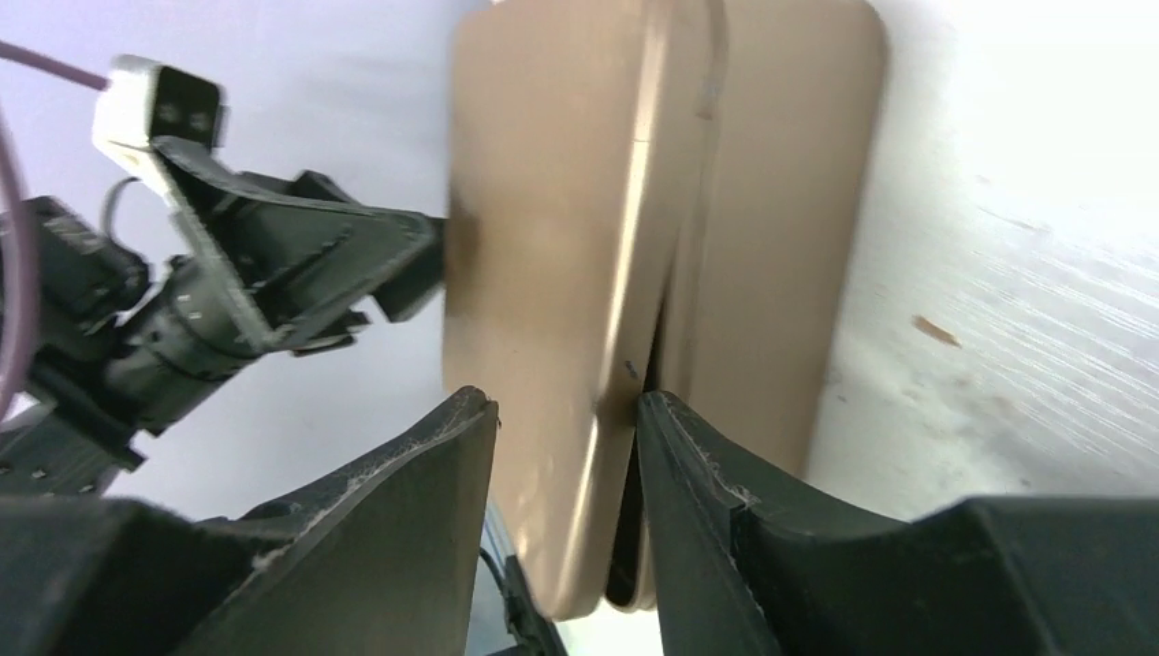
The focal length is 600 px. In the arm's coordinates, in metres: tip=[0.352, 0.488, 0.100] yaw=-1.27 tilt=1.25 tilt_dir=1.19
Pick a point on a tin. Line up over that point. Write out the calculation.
Tin: pixel (779, 205)
Going straight down, the gripper lands at: (580, 397)
Gap right in the picture: about 0.015 m
Gap up in the picture: about 0.048 m
Picture right, in the arm's axes = (cos(yaw), sin(yaw)) = (cos(-1.27), sin(-1.27)) = (0.296, -0.955)
Picture up, in the arm's axes = (-sin(yaw), cos(yaw)) = (0.955, 0.296)
Move = gap right * picture right + gap up * picture up = 0.015 * (0.296, -0.955) + 0.048 * (0.955, 0.296) = (0.050, 0.000) m
Target = tip + move = (0.352, 0.488) + (0.050, 0.000) = (0.402, 0.488) m
Distance to move = sqrt(0.050^2 + 0.000^2) = 0.050 m
Lined up already (within 0.02 m)? 0.050 >= 0.02, so no
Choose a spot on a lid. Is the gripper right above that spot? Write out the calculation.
Lid: pixel (547, 205)
Going straight down, the gripper lands at: (580, 397)
Gap right in the picture: about -0.034 m
Gap up in the picture: about 0.046 m
Picture right, in the arm's axes = (cos(yaw), sin(yaw)) = (cos(-1.27), sin(-1.27)) = (0.296, -0.955)
Picture up, in the arm's axes = (-sin(yaw), cos(yaw)) = (0.955, 0.296)
Move = gap right * picture right + gap up * picture up = -0.034 * (0.296, -0.955) + 0.046 * (0.955, 0.296) = (0.034, 0.046) m
Target = tip + move = (0.352, 0.488) + (0.034, 0.046) = (0.386, 0.534) m
Distance to move = sqrt(0.034^2 + 0.046^2) = 0.057 m
Lined up (within 0.02 m)? 0.057 >= 0.02, so no
